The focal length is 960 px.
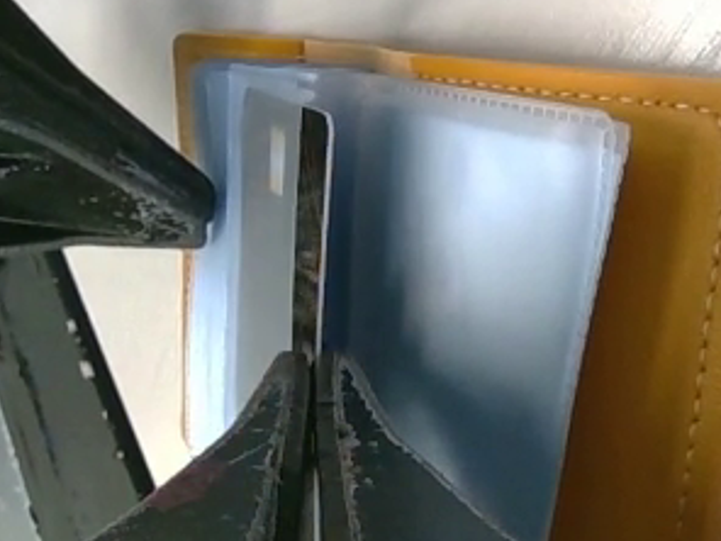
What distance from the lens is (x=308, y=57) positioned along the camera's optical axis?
17.7 centimetres

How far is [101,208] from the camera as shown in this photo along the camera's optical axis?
20.2 centimetres

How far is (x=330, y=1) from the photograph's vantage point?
6.79 inches

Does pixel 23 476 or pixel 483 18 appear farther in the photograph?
pixel 23 476

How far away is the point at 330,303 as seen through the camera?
153 millimetres

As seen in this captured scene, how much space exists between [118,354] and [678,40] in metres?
0.232

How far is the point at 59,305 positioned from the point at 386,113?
0.244 meters

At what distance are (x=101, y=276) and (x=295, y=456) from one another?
0.735 feet

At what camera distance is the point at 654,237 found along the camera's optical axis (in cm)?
10.6

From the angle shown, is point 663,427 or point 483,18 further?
point 483,18

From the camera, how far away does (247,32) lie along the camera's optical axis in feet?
0.658

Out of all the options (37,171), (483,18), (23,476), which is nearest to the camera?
(483,18)

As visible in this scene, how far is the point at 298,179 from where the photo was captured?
0.484 feet

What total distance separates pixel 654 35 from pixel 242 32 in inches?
4.25

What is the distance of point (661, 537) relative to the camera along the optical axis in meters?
0.110

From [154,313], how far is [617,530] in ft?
0.600

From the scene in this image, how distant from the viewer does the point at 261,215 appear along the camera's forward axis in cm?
16.6

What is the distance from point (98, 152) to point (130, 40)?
0.262 ft

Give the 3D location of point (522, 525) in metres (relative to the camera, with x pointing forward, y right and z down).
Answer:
(0.119, 0.020, 0.031)

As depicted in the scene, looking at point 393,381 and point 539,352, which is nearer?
point 539,352

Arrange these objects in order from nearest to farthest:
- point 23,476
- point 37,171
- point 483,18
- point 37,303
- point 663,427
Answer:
1. point 663,427
2. point 483,18
3. point 37,171
4. point 37,303
5. point 23,476

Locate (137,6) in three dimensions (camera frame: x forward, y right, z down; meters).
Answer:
(0.251, -0.060, -0.071)

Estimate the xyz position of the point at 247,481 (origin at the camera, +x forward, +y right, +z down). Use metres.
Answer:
(0.093, -0.011, 0.020)
